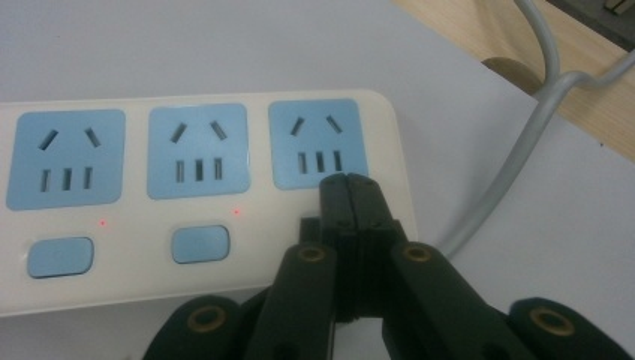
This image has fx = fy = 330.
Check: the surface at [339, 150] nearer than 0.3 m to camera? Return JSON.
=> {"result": true}
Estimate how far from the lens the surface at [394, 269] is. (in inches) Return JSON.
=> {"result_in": 2.7}
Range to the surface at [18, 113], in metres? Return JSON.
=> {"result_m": 0.111}
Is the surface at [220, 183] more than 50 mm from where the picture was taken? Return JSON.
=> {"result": true}
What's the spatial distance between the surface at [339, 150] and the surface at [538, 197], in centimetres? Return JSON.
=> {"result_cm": 10.8}
